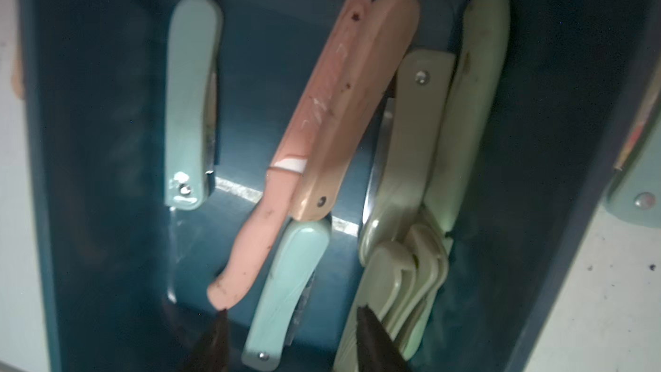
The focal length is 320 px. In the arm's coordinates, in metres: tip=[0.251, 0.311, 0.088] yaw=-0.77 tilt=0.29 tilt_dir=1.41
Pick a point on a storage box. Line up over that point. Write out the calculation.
Storage box: pixel (79, 109)
Where the gripper would land: (323, 228)
Gap right in the picture: about -0.096 m
Gap up in the picture: about 0.056 m
Picture right, in the arm's axes = (cos(yaw), sin(yaw)) = (cos(-0.77), sin(-0.77)) = (0.718, -0.696)
Picture up, in the arm's axes = (-sin(yaw), cos(yaw)) = (0.696, 0.718)
Move = gap right * picture right + gap up * picture up = -0.096 * (0.718, -0.696) + 0.056 * (0.696, 0.718) = (-0.030, 0.107) m
Target = tip + move = (0.251, 0.311) + (-0.030, 0.107) = (0.221, 0.418) m
Length of the move = sqrt((-0.030)^2 + 0.107^2) = 0.111 m
Lined up already (within 0.02 m)? 0.111 >= 0.02, so no
